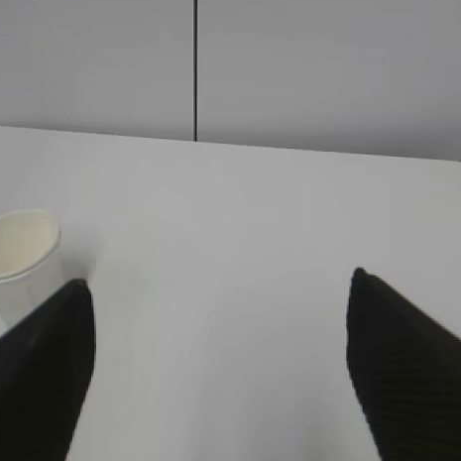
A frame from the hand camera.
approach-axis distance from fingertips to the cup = 27.5 centimetres
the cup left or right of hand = left
